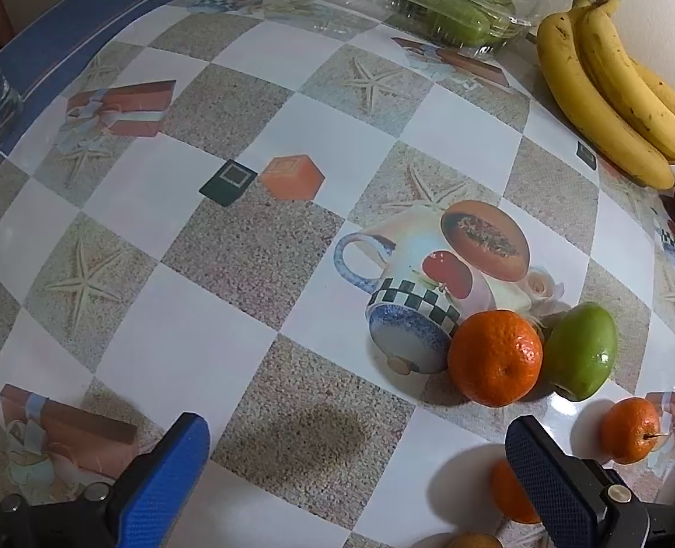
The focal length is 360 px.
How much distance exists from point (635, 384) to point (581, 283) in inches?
2.97

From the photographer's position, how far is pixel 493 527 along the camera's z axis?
0.410ft

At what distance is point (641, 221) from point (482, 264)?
16.4 centimetres

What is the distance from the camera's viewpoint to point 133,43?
0.20 meters

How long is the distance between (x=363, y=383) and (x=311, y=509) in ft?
0.19

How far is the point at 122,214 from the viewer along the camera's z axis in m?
0.16

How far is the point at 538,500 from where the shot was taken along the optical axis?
0.07 m

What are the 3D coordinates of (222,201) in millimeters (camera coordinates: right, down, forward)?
(-56, -36, 167)

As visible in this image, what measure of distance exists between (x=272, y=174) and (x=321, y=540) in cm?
17.2

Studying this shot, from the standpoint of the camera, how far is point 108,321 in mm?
142

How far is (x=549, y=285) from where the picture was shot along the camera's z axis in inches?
6.68

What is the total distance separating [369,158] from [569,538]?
0.602ft

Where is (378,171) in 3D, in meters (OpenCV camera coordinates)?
(0.021, -0.054, 0.181)

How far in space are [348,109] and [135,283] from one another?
0.15 meters

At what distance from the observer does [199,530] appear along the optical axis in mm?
114

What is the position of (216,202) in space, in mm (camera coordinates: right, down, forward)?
(-59, -36, 167)

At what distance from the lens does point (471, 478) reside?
133 mm

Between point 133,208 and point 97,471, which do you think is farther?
point 133,208

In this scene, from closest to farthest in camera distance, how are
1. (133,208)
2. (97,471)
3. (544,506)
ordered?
(544,506) < (97,471) < (133,208)

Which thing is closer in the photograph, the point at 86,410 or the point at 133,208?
the point at 86,410

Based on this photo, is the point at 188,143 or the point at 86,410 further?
the point at 188,143

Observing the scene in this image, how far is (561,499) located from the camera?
63 millimetres

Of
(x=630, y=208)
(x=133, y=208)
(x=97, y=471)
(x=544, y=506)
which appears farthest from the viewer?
(x=630, y=208)
